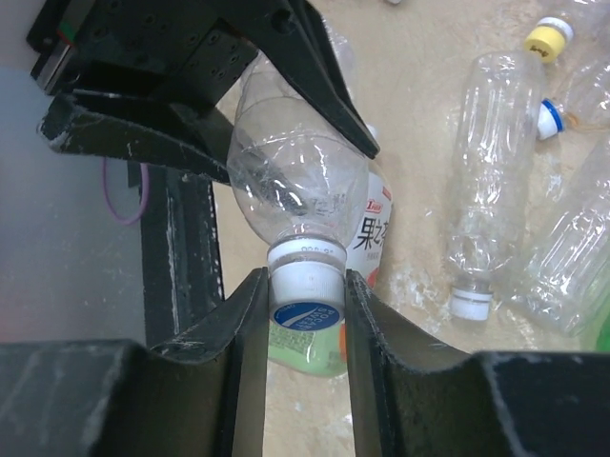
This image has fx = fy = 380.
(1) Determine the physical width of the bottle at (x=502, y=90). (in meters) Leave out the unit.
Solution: 0.058
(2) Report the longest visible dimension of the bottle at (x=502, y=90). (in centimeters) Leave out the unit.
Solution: 20.9
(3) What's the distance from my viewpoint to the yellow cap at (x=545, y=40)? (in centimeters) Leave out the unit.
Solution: 30.1
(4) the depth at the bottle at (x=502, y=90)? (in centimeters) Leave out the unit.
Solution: 28.2
